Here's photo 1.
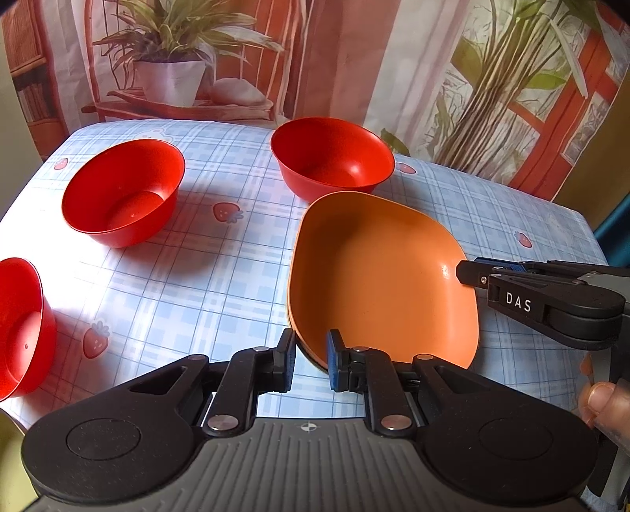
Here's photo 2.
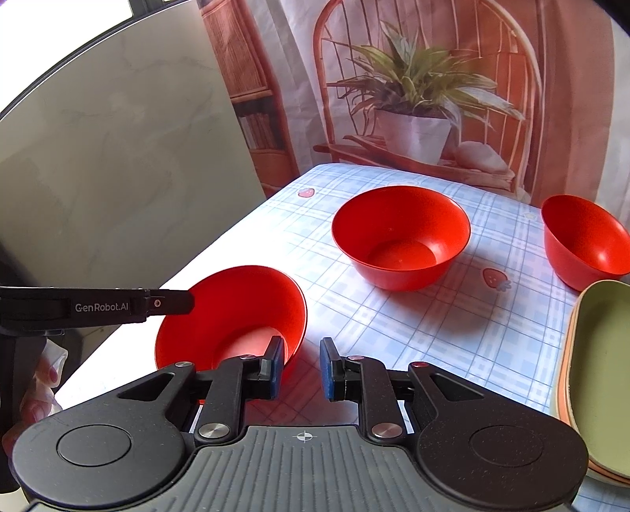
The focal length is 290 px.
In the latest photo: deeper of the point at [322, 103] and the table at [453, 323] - the point at [322, 103]
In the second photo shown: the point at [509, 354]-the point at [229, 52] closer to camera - the point at [509, 354]
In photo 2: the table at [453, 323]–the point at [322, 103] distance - 525 mm
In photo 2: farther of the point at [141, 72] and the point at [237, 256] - the point at [141, 72]
